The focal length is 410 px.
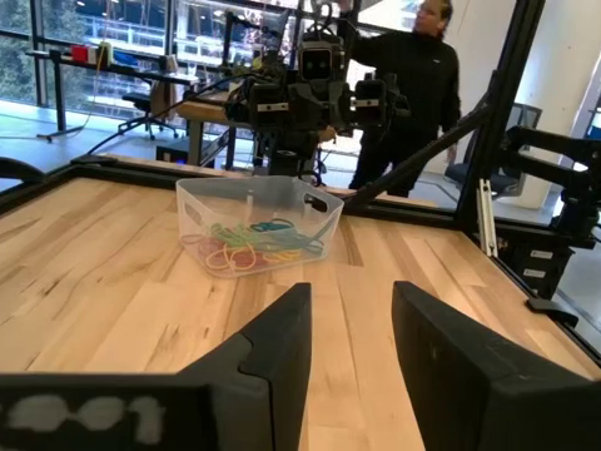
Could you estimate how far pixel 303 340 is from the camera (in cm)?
8.3

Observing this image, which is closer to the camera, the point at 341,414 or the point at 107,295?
the point at 341,414

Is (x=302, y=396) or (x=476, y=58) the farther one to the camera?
(x=476, y=58)

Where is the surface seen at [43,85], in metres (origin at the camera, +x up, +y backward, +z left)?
(1.388, -4.137, 2.554)

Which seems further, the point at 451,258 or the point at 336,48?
the point at 451,258

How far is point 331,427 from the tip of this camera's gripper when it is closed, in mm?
233

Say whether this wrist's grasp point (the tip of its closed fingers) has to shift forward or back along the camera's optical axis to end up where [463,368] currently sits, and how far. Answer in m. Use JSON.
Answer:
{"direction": "back", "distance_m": 0.044}

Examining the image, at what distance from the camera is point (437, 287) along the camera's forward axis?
54.2 cm

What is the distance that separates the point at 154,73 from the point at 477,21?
2873mm

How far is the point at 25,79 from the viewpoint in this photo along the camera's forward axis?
413.0cm

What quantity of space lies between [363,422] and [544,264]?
26.41 inches

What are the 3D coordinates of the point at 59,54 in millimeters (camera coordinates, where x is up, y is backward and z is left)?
(1534, -3729, 2159)

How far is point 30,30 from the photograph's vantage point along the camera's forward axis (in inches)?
156.56

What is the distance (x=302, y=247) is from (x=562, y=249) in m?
0.59

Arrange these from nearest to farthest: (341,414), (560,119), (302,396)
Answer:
1. (302,396)
2. (341,414)
3. (560,119)

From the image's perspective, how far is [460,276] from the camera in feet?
1.92

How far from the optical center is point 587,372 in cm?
40.7

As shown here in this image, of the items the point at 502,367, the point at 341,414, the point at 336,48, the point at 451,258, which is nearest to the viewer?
the point at 502,367

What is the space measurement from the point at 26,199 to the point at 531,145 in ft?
3.04

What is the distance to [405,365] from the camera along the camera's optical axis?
0.09 meters

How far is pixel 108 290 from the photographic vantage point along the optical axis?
42.6 centimetres

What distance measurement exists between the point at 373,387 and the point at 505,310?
26.1cm

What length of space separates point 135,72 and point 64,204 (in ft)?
10.96

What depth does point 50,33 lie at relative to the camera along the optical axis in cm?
400.9

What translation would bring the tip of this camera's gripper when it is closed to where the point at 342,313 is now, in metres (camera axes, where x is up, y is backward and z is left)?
(-0.078, -0.340, -0.032)

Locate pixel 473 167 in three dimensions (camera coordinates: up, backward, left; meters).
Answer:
(0.109, -0.745, -0.326)

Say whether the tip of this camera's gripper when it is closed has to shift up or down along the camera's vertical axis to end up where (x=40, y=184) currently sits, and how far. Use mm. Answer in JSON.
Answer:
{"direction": "up", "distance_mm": 83}
